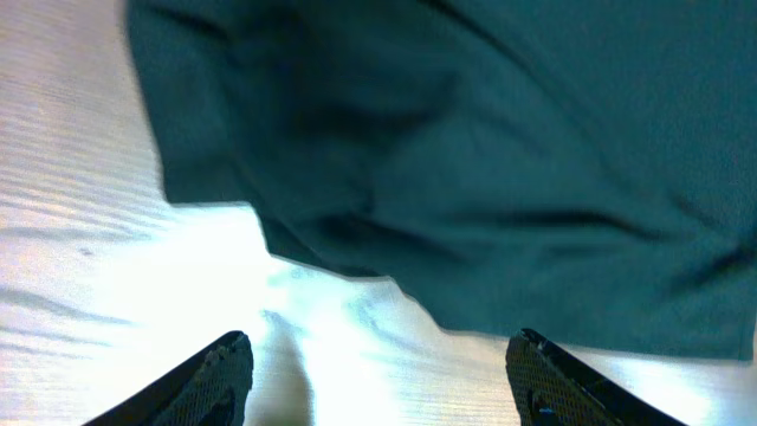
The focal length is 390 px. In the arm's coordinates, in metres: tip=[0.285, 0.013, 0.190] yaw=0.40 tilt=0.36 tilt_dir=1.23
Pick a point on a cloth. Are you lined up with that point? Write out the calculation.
Cloth: pixel (487, 149)
Going straight down, the gripper lands at: (313, 210)
Offset right in the image ~ 0.140 m
Offset up in the image ~ 0.043 m
Image right, in the arm's axes = (cos(yaw), sin(yaw)) = (cos(0.40), sin(0.40)) = (0.921, 0.389)
Image up, in the arm's axes = (-sin(yaw), cos(yaw)) = (-0.389, 0.921)
Move = offset right * image right + offset up * image up = 0.140 * (0.921, 0.389) + 0.043 * (-0.389, 0.921) = (0.112, 0.094) m
Goal = tip + move = (0.285, 0.013) + (0.112, 0.094) = (0.397, 0.107) m
Length of the move = sqrt(0.112**2 + 0.094**2) = 0.146 m
Lined up (within 0.02 m)? 0.146 >= 0.02, so no
